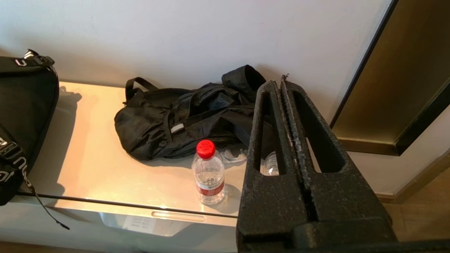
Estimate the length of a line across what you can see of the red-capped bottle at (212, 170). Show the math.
True size ≈ 5.7 cm
Edge pixels: (194, 175), (224, 168)
Size in pixels = sqrt((224 - 194)^2 + (175 - 168)^2) = 31 px
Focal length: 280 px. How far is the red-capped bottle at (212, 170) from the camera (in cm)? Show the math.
Depth = focal length * true size / size in pixels = 280 * 5.7 / 31 = 51.5 cm
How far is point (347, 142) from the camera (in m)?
1.013
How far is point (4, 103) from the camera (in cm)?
55.9
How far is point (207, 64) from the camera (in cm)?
73.2
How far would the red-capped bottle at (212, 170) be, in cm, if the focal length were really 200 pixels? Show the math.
Depth = focal length * true size / size in pixels = 200 * 5.7 / 31 = 36.8 cm
